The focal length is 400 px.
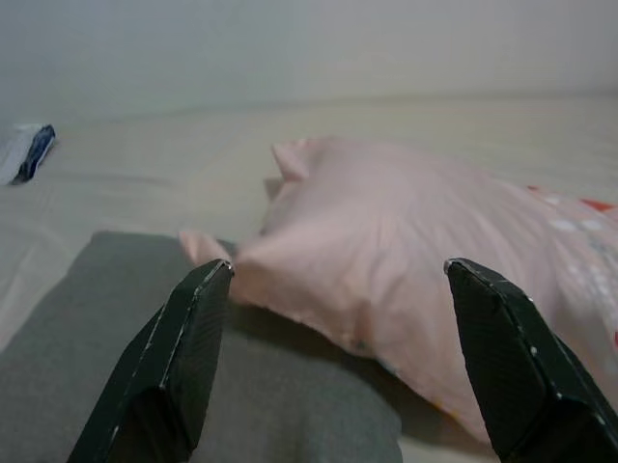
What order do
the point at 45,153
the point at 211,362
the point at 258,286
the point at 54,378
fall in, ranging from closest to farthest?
the point at 211,362 → the point at 258,286 → the point at 54,378 → the point at 45,153

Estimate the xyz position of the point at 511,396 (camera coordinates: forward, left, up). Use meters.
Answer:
(0.076, -0.038, -0.033)

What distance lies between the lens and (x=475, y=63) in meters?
0.917

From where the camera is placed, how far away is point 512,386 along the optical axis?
0.076 m

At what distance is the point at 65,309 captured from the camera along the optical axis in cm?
37.1

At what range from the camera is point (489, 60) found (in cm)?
91.5

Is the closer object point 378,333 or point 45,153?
point 378,333

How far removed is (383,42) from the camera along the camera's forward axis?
2.828 ft

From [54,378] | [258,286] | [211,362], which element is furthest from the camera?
[54,378]

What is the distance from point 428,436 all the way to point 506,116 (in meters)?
0.781

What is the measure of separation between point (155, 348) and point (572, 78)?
1191mm

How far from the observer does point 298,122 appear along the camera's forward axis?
869 mm

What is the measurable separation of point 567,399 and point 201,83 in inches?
36.45

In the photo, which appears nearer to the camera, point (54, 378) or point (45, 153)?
point (54, 378)

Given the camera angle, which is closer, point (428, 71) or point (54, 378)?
point (54, 378)

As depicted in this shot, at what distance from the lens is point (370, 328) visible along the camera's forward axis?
265 millimetres

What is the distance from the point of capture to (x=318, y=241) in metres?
0.246

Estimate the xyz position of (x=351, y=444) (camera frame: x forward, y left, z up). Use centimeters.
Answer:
(29.3, -2.8, -16.1)

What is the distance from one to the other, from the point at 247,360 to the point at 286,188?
26.2 cm

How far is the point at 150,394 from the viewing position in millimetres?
66

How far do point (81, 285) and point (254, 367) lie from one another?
209mm

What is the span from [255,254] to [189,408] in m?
0.163

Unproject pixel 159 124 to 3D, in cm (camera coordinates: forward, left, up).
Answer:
(86.9, 33.7, 22.7)
